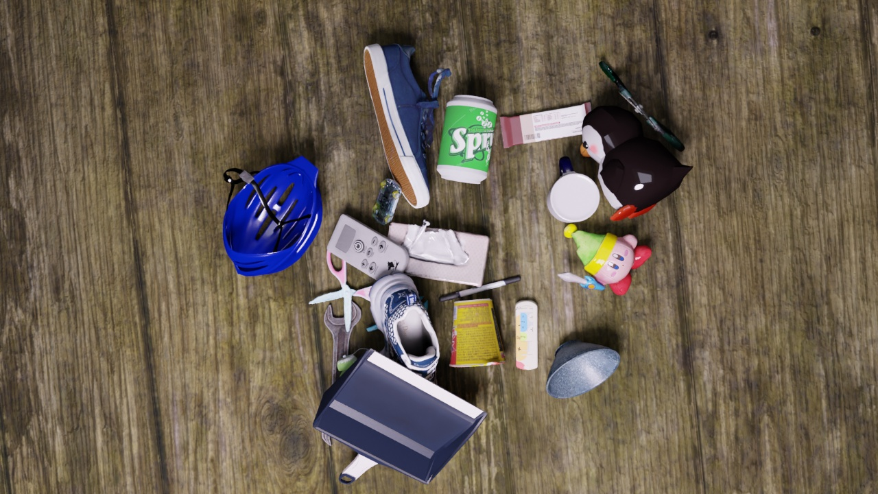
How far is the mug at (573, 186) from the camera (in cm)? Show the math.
Edges: (567, 156), (567, 223)
True size across the line of sight ≈ 11.3 cm
Size in the image = 223 - 156 = 67 px
Focal length ≈ 630 px
Depth = focal length · true size / size in the image = 630 · 11.3 / 67 = 106.3 cm
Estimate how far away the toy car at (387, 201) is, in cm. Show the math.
Edges: (394, 180), (380, 224)
True size across the line of sight ≈ 8.2 cm
Size in the image = √((394 - 380)² + (224 - 180)²) = 46 px
Depth = focal length · true size / size in the image = 630 · 8.2 / 46 = 112.3 cm
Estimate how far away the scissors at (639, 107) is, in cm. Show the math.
Edges: (598, 63), (681, 151)
True size across the line of sight ≈ 20.1 cm
Size in the image = √((681 - 598)² + (151 - 63)²) = 121 px
Depth = focal length · true size / size in the image = 630 · 20.1 / 121 = 104.7 cm
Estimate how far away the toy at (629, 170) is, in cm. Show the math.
Edges: (585, 115), (671, 194)
True size across the line of sight ≈ 19.1 cm
Size in the image = √((671 - 585)² + (194 - 115)²) = 117 px
Depth = focal length · true size / size in the image = 630 · 19.1 / 117 = 102.8 cm
